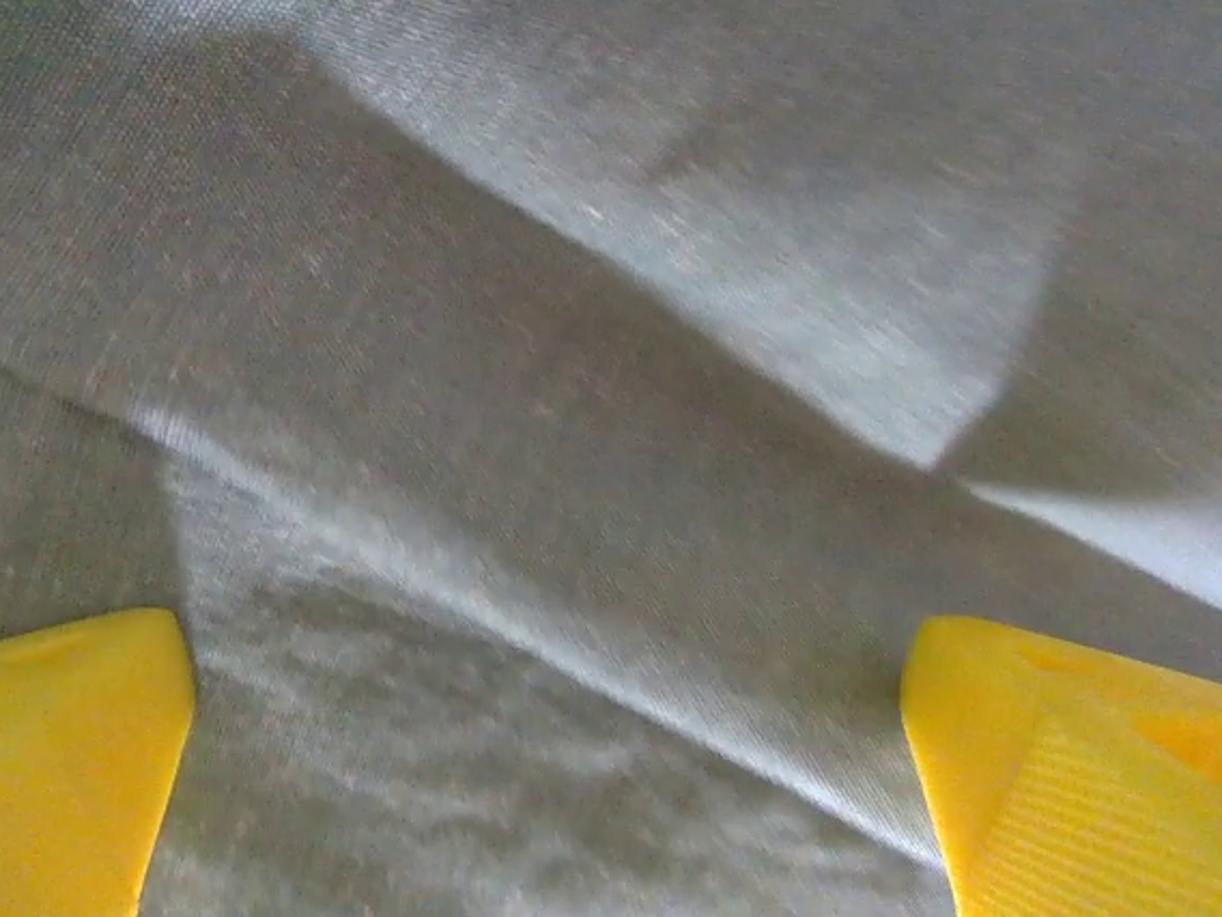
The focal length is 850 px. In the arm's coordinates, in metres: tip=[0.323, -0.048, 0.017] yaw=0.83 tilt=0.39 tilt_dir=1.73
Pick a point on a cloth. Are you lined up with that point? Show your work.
Cloth: at (556, 308)
Going straight down, the gripper lands at: (536, 639)
Error right in the picture ≈ 0.003 m
Error up in the picture ≈ 0.038 m
Picture right, in the arm's axes = (cos(yaw), sin(yaw)) = (cos(0.83), sin(0.83)) = (0.675, 0.738)
Picture up, in the arm's axes = (-sin(yaw), cos(yaw)) = (-0.738, 0.675)
Move = error right · picture right + error up · picture up = 0.003 · (0.675, 0.738) + 0.038 · (-0.738, 0.675) = (-0.026, 0.028) m
Target = tip + move = (0.323, -0.048) + (-0.026, 0.028) = (0.297, -0.020) m
Length of the move = √((-0.026)² + 0.028²) = 0.038 m
Lined up (within 0.02 m)? 0.038 ≥ 0.02, so no
